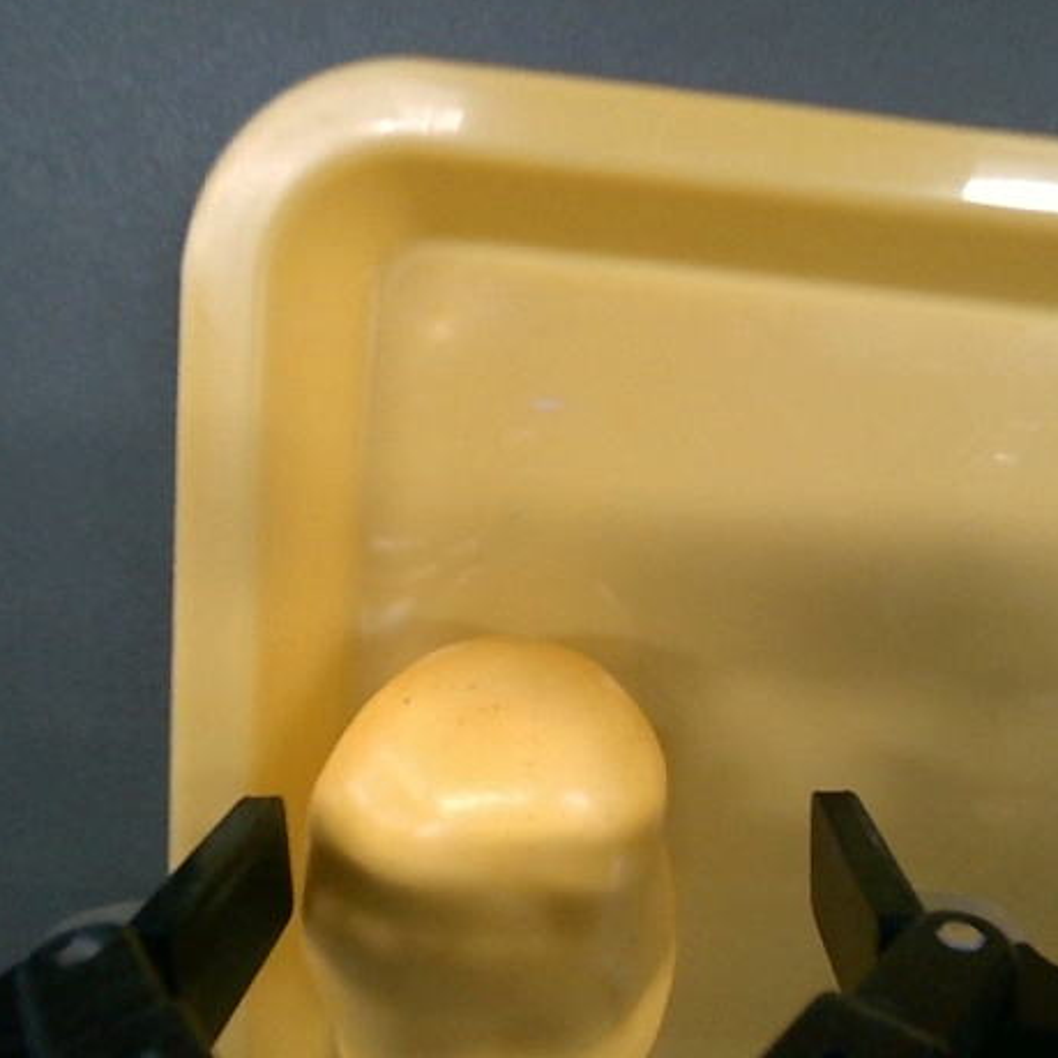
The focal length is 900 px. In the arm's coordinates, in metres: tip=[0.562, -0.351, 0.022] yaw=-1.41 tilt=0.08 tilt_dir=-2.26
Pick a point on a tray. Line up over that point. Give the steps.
Tray: at (911, 446)
Going straight down, the gripper lands at: (552, 852)
Error right in the picture ≈ 0.070 m
Error up in the picture ≈ 0.073 m
Picture right, in the arm's axes = (cos(yaw), sin(yaw)) = (cos(-1.41), sin(-1.41)) = (0.160, -0.987)
Picture up, in the arm's axes = (-sin(yaw), cos(yaw)) = (0.987, 0.160)
Move = error right × picture right + error up × picture up = 0.070 × (0.160, -0.987) + 0.073 × (0.987, 0.160) = (0.083, -0.057) m
Target = tip + move = (0.562, -0.351) + (0.083, -0.057) = (0.645, -0.408) m
Distance to move = √(0.083² + (-0.057)²) = 0.101 m
Lined up to begin with (within 0.02 m)? 0.101 ≥ 0.02, so no
